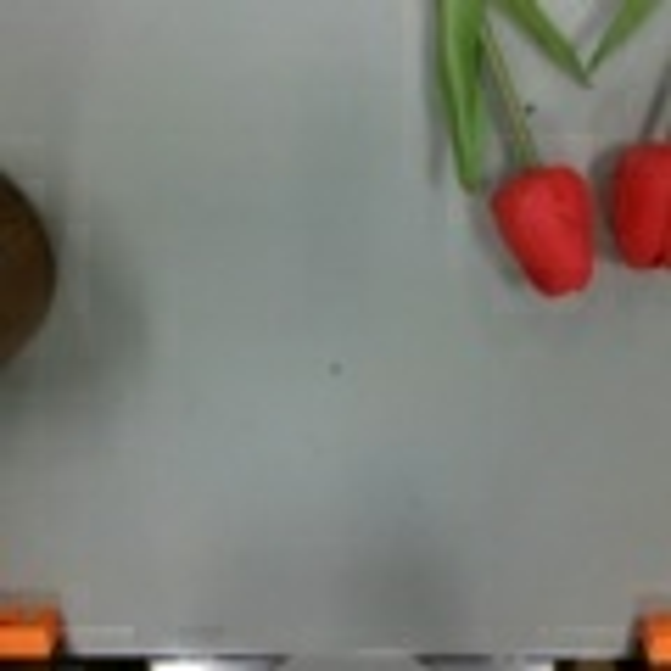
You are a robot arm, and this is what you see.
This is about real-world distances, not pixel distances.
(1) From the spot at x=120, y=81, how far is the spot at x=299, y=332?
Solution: 110 millimetres.
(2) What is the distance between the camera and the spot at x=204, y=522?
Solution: 366 millimetres.
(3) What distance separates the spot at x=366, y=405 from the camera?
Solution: 345 millimetres.
